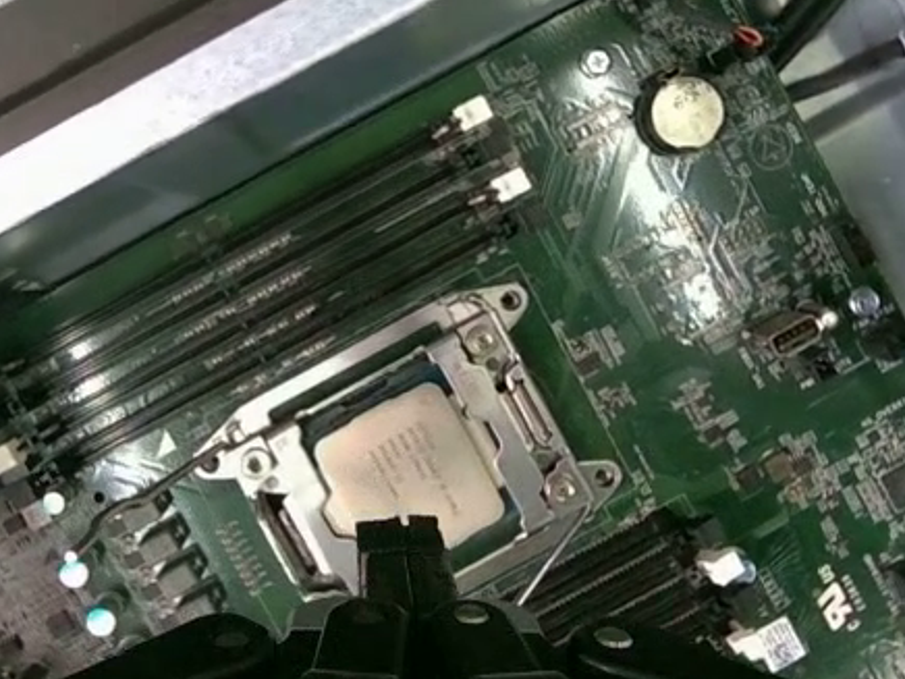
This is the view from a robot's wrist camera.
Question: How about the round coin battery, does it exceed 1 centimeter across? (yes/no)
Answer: Yes

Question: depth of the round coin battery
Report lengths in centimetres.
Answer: 22.2 centimeters

